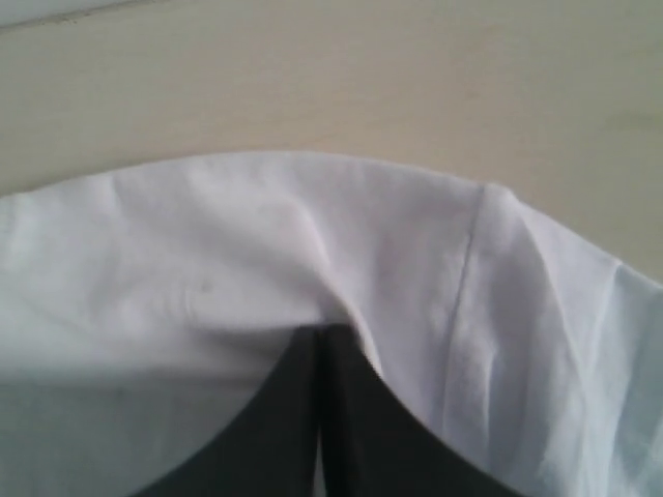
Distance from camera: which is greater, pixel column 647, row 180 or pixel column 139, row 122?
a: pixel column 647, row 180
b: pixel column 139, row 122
b
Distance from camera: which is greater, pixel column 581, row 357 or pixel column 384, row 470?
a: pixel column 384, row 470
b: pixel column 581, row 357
b
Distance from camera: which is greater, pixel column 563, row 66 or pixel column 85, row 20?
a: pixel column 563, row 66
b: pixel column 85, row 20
b
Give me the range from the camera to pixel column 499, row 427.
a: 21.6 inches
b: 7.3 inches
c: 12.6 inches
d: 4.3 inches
d
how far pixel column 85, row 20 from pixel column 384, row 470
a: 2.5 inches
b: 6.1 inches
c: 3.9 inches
b
